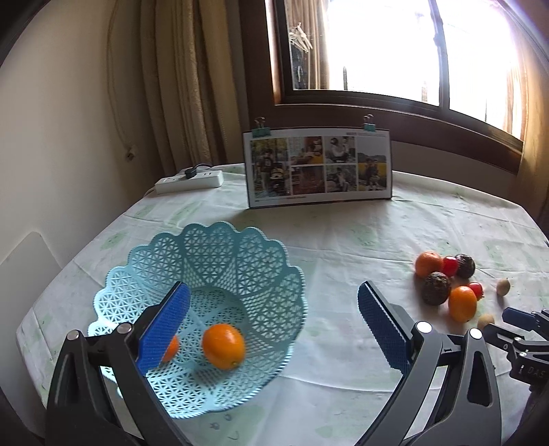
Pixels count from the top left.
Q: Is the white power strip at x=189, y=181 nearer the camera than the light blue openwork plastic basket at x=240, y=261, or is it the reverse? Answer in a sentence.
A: Checking the white power strip at x=189, y=181 against the light blue openwork plastic basket at x=240, y=261, the one with less depth is the light blue openwork plastic basket.
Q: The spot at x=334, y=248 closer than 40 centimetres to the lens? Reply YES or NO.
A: YES.
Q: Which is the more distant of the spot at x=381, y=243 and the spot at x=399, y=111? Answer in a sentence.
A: Of the spot at x=381, y=243 and the spot at x=399, y=111, the camera is farther from the spot at x=399, y=111.
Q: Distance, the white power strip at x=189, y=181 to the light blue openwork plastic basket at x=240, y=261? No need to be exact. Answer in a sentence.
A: The vector from the white power strip at x=189, y=181 to the light blue openwork plastic basket at x=240, y=261 has a length of 33 centimetres.
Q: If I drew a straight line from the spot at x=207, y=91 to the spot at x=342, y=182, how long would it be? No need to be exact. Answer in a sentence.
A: Measured point to point, the spot at x=207, y=91 and the spot at x=342, y=182 are 61 centimetres apart.
